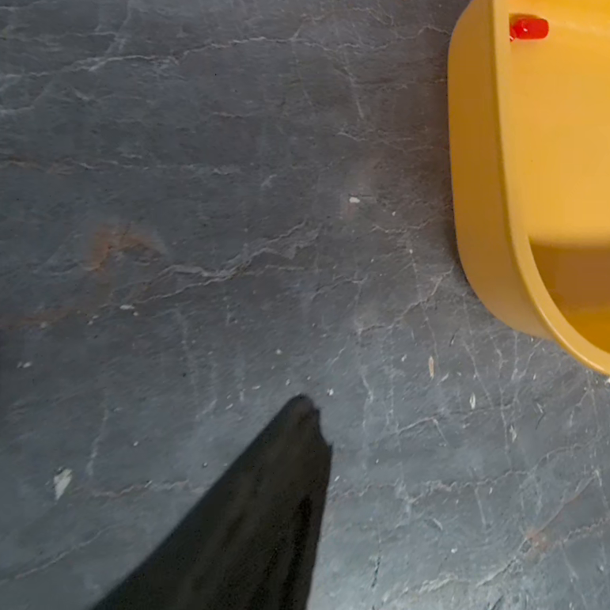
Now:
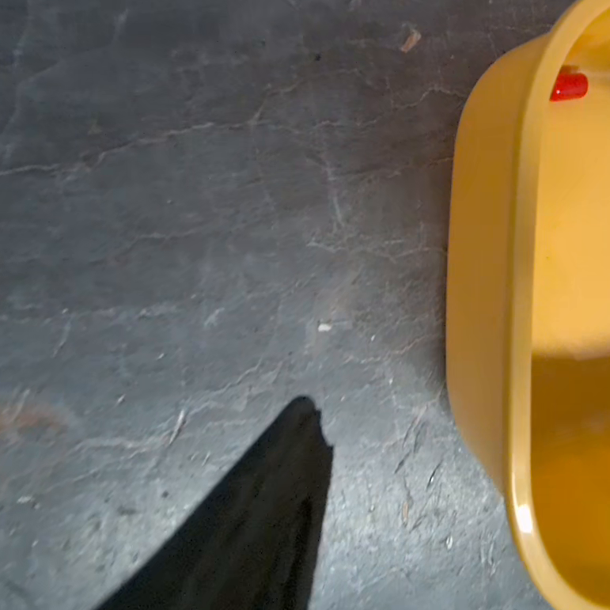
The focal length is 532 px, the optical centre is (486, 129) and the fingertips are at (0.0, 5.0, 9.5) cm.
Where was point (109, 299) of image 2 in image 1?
[190, 157]
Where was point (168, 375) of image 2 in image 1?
[234, 222]
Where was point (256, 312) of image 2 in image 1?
[301, 181]
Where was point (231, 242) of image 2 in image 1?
[279, 125]
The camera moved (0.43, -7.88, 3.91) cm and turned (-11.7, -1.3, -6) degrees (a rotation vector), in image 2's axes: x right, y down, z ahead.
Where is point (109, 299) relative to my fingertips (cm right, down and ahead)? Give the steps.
Same point in image 1: (190, 157)
Lens distortion: small
With the camera's turn undone = (190, 157) rotated by (11.7, 1.3, 6) degrees = (205, 17)
Parallax in y = 17 - 299 = -282 px
Pixels from centre = 17 - 129 = -112 px
Depth = (focal length · move down - pixels from centre · move ahead) / parallax = (532 · (-7.88) - (-112) · 3.91) / (-282) = (-4192.16 - (-437.92)) / (-282) = -3754.24 / (-282) = 13.3 cm
Right of the camera ≈ -9.5 cm
Down from the camera ≈ 4.0 cm
From the fingertips = (right, down, depth) - fingertips = (-9.5, 4.0, 13.3) - (0.0, 5.0, 9.5) = (-9.5, -1.0, 3.8) cm
Between the fingers? no
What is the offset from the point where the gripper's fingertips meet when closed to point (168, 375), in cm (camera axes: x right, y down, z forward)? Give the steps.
Same point in image 1: (234, 222)
Lens distortion: small
With the camera's turn undone = (234, 222) rotated by (11.7, 1.3, 6) degrees = (248, 87)
Parallax in y = 87 - 375 = -288 px
Pixels from centre = 87 - 129 = -42 px
Depth = (focal length · move down - pixels from centre · move ahead) / parallax = (532 · (-7.88) - (-42) · 3.91) / (-288) = (-4192.16 - (-164.22)) / (-288) = -4027.94 / (-288) = 14.0 cm
Right of the camera ≈ -8.4 cm
Down from the camera ≈ 6.1 cm
From the fingertips = (right, down, depth) - fingertips = (-8.4, 6.1, 14.0) - (0.0, 5.0, 9.5) = (-8.4, 1.1, 4.5) cm
Between the fingers? no
